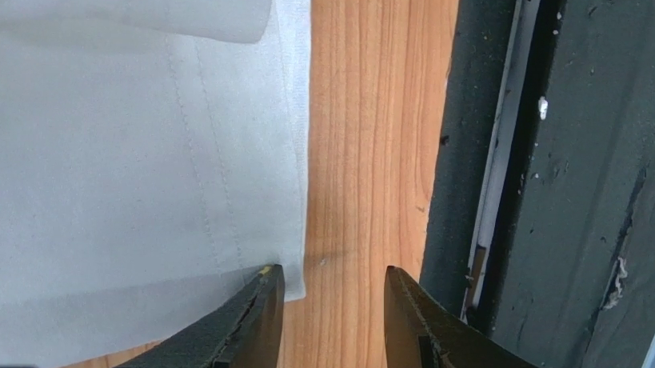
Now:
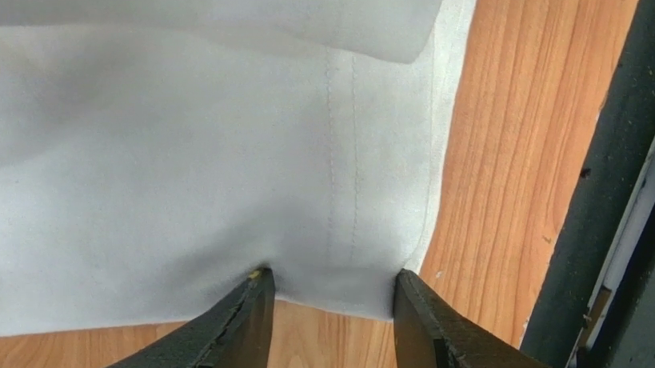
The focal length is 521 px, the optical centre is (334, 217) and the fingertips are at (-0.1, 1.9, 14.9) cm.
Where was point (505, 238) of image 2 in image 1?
[380, 214]
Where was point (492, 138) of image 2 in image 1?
[351, 115]
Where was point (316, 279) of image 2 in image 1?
[203, 278]
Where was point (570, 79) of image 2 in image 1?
[415, 50]
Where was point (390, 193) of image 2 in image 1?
[259, 181]
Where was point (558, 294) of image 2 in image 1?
[440, 260]
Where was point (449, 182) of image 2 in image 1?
[316, 166]
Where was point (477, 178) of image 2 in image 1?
[343, 158]
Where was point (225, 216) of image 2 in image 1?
[91, 228]
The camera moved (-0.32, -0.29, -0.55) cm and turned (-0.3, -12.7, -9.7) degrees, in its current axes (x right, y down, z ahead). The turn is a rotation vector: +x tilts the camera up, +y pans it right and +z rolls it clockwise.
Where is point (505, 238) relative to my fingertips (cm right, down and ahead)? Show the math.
In image 1: (380, 214)
Lens distortion: small, but the parallax is too slight for a reliable depth
Depth by eye ≈ 16.2 cm
Right of the camera = (x - centre x) · depth / focal length = (505 - 334) · 16.2 / 521 = 5.3 cm
Down from the camera = (y - centre y) · depth / focal length = (238 - 217) · 16.2 / 521 = 0.7 cm
From the fingertips = (right, down, depth) - fingertips = (5.3, 0.7, 16.2) - (-0.1, 1.9, 14.9) = (5.4, -1.2, 1.3) cm
Would closing now pinch that exact spot? no
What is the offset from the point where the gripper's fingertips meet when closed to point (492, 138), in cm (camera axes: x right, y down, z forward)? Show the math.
In image 1: (351, 115)
Lens distortion: small
Corrected for the turn = (351, 115) rotated by (0.3, 12.7, 9.7) degrees = (487, 123)
Disparity in y = 123 - 138 = -15 px
Pixels from centre = 123 - 217 = -94 px
Depth = (focal length · move down - pixels from centre · move ahead) / disparity = (521 · (-0.29) - (-94) · (-0.55)) / (-15) = (-151.09 - 51.7) / (-15) = -202.79 / (-15) = 13.5 cm
Right of the camera = (x - centre x) · depth / focal length = (492 - 334) · 13.5 / 521 = 4.1 cm
Down from the camera = (y - centre y) · depth / focal length = (138 - 217) · 13.5 / 521 = -2.0 cm
From the fingertips = (right, down, depth) - fingertips = (4.1, -2.0, 13.5) - (-0.1, 1.9, 14.9) = (4.2, -3.9, -1.4) cm
Would closing now pinch that exact spot? no
